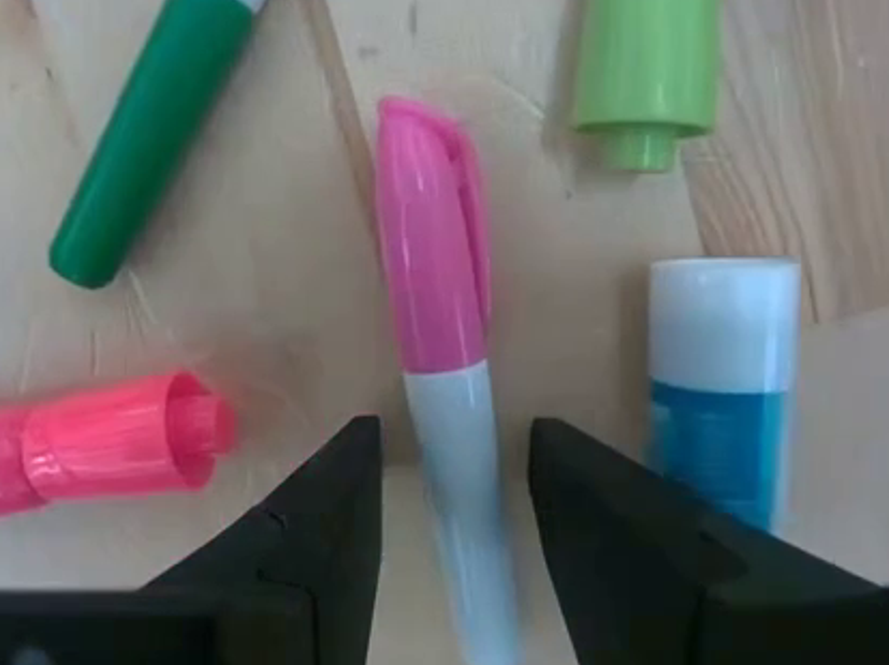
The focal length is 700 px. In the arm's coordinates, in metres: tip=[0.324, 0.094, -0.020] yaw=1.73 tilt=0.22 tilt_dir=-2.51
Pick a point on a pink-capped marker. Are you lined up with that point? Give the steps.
Pink-capped marker: at (434, 359)
Going straight down, the gripper lands at: (458, 438)
Gap right in the image ≈ -0.004 m
Gap up in the image ≈ 0.016 m
Image right, in the arm's axes = (cos(yaw), sin(yaw)) = (cos(1.73), sin(1.73)) = (-0.159, 0.987)
Image up, in the arm's axes = (-sin(yaw), cos(yaw)) = (-0.987, -0.159)
Move = gap right × image right + gap up × image up = -0.004 × (-0.159, 0.987) + 0.016 × (-0.987, -0.159) = (-0.015, -0.006) m
Goal = tip + move = (0.324, 0.094) + (-0.015, -0.006) = (0.309, 0.088) m
Distance to move = √((-0.015)² + (-0.006)²) = 0.016 m
Lined up (within 0.02 m)? 0.016 < 0.02, so yes
